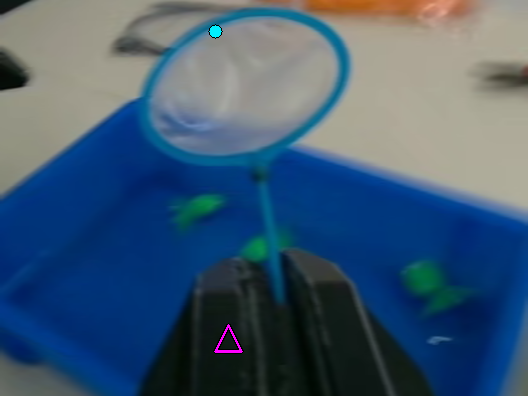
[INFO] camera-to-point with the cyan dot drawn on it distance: 19.0 cm
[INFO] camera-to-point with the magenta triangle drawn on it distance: 6.3 cm
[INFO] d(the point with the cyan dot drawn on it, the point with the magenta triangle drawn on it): 15.2 cm
